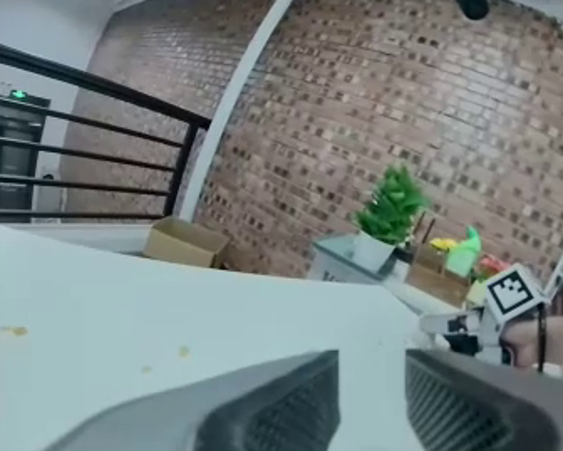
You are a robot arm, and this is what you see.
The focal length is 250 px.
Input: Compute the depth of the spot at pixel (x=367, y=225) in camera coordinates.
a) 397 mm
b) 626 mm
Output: b)
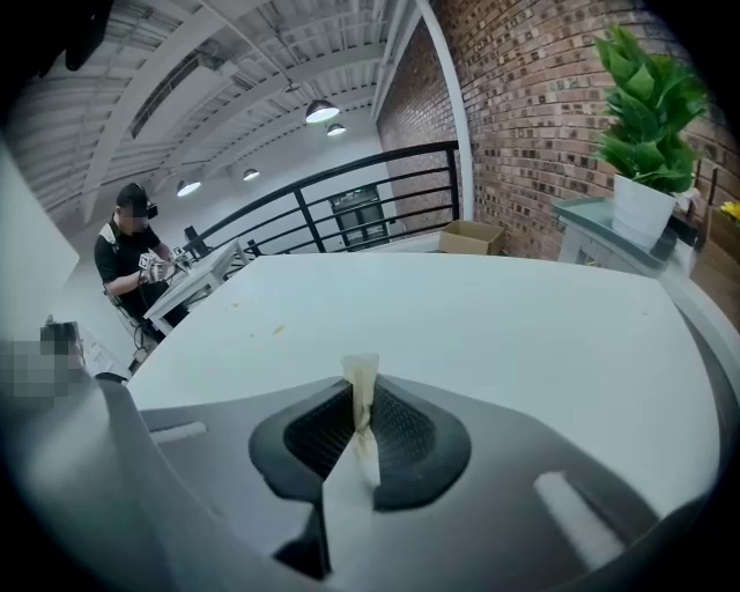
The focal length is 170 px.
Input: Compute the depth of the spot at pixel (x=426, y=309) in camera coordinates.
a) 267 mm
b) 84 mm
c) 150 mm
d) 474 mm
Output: c)
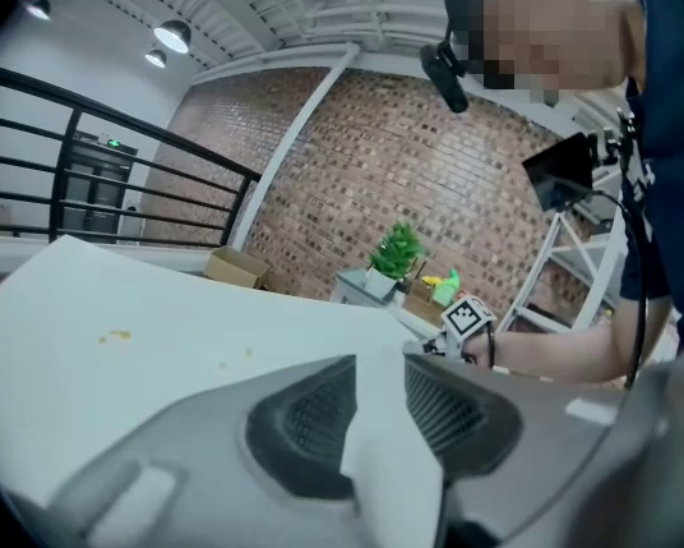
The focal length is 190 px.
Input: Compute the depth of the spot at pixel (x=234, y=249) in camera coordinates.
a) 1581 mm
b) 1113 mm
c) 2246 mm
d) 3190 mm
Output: a)
